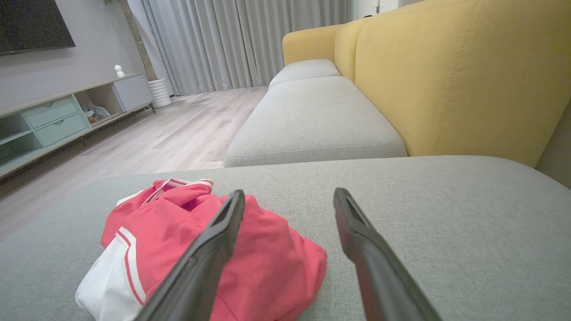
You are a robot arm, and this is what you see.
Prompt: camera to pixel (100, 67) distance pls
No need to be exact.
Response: 2.5 m

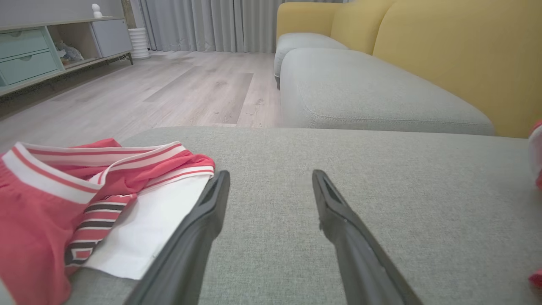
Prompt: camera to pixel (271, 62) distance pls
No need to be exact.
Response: 2.7 m

